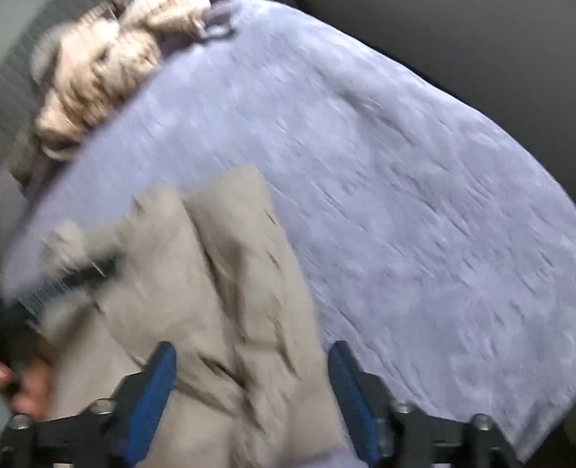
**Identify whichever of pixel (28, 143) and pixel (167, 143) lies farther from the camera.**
Pixel (28, 143)

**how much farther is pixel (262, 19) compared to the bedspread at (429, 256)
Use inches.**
7.5 in

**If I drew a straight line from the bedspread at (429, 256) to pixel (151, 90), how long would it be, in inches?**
21.7 in

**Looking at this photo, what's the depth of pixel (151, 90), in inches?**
19.0 in

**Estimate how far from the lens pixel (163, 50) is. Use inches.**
20.3 in

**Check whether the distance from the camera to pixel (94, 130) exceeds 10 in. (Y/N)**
Y

